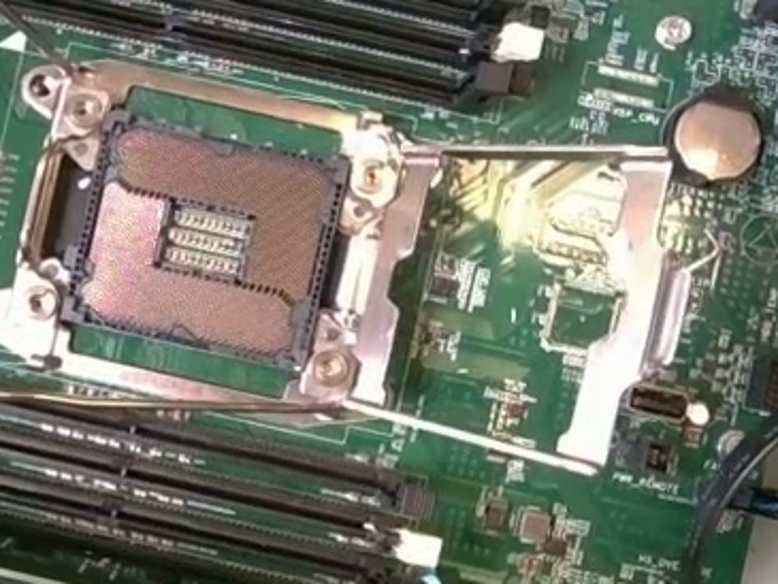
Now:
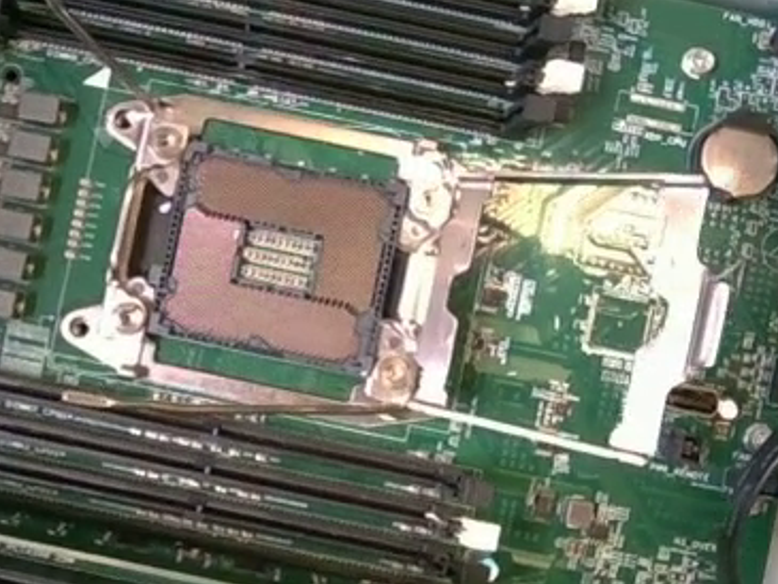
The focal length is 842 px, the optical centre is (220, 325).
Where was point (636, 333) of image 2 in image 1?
[600, 329]
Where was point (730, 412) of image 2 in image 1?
[700, 417]
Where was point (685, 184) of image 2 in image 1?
[645, 157]
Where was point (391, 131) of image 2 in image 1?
[333, 102]
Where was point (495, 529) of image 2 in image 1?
[436, 543]
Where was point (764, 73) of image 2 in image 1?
[746, 45]
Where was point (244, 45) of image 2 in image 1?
[173, 6]
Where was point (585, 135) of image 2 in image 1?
[548, 110]
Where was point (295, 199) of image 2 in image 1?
[225, 175]
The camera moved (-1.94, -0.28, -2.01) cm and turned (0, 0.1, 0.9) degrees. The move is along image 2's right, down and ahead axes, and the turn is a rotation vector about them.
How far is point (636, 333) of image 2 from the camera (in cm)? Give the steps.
In image 1: (600, 329)
Lens distortion: small
With the camera's turn undone = (600, 329) rotated by (0, -0.1, -0.9) degrees = (598, 323)
Shift in x = 598 − 636 = -38 px
Pixels from centre = 598 − 220 = 378 px
Depth = (focal length × move right − pixels from centre × move ahead) / shift = (842 × (-1.94) − 378 × (-2.01)) / (-38) = (-1633.48 − (-759.78)) / (-38) = -873.7 / (-38) = 23.0 cm
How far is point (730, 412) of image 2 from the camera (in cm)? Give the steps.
In image 1: (700, 417)
Lens distortion: small
With the camera's turn undone = (700, 417) rotated by (0, -0.1, -0.9) degrees = (699, 409)
Shift in x = 699 − 730 = -31 px
Pixels from centre = 699 − 220 = 479 px
Depth = (focal length × move right − pixels from centre × move ahead) / shift = (842 × (-1.94) − 479 × (-2.01)) / (-31) = (-1633.48 − (-962.79)) / (-31) = -670.69 / (-31) = 21.6 cm
